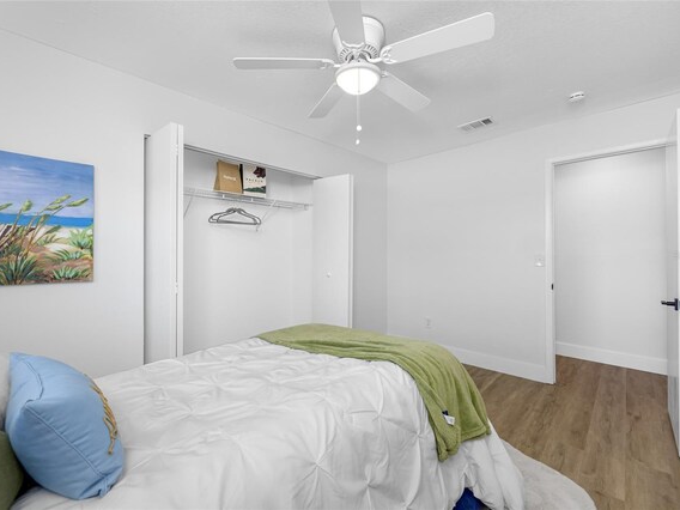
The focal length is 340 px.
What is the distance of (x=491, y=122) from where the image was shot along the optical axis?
10.8ft

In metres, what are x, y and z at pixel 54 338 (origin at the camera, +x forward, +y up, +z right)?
(2.09, -0.52, -1.79)

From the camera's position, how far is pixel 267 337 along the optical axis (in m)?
2.19

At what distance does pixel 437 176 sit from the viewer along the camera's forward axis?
423 cm

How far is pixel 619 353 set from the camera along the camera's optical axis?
12.9 feet

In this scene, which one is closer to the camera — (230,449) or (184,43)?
(230,449)

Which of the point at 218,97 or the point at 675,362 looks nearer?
the point at 675,362

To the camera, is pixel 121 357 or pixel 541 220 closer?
pixel 121 357

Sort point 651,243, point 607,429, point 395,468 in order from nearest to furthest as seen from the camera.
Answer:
point 395,468 < point 607,429 < point 651,243

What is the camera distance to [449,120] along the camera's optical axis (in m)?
3.24

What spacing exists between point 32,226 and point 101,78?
109 cm

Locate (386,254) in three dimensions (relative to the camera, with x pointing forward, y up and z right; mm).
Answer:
(4652, 8, 624)

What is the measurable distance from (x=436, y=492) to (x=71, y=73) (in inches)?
124

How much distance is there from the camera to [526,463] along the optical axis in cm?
206

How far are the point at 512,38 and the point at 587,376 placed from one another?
3321mm

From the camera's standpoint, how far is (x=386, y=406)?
1.42m

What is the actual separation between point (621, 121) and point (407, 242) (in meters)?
2.37

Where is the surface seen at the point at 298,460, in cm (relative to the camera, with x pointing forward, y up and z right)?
(106, -64, -13)

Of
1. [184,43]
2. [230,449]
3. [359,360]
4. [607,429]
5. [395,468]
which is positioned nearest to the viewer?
[230,449]

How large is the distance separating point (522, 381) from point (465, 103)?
270 cm

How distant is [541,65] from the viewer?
2316mm

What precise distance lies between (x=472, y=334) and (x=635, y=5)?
306 centimetres

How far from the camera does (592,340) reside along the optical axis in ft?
13.6
